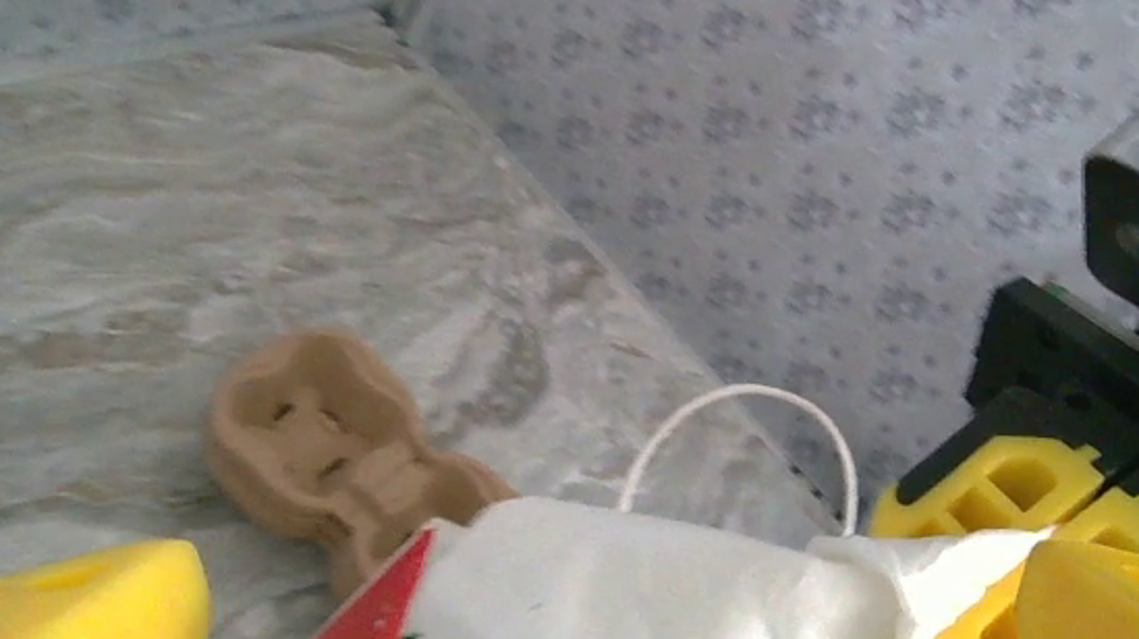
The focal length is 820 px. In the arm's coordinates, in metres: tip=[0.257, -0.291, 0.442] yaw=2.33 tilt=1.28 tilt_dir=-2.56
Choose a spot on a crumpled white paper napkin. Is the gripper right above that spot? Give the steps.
Crumpled white paper napkin: at (650, 623)
Going straight down, the gripper lands: below the picture
Offset right in the picture ≈ 0.038 m
Offset up in the picture ≈ 0.022 m
Picture right, in the arm's axes = (cos(yaw), sin(yaw)) = (cos(2.33), sin(2.33)) = (-0.688, 0.725)
Picture up, in the arm's axes = (-sin(yaw), cos(yaw)) = (-0.725, -0.688)
Move = offset right × picture right + offset up × picture up = 0.038 × (-0.688, 0.725) + 0.022 × (-0.725, -0.688) = (-0.042, 0.012) m
New position = tip + move = (0.257, -0.291) + (-0.042, 0.012) = (0.215, -0.279) m
Length of the move = √((-0.042)² + 0.012²) = 0.044 m
Lined up (within 0.02 m)? 0.044 ≥ 0.02, so no
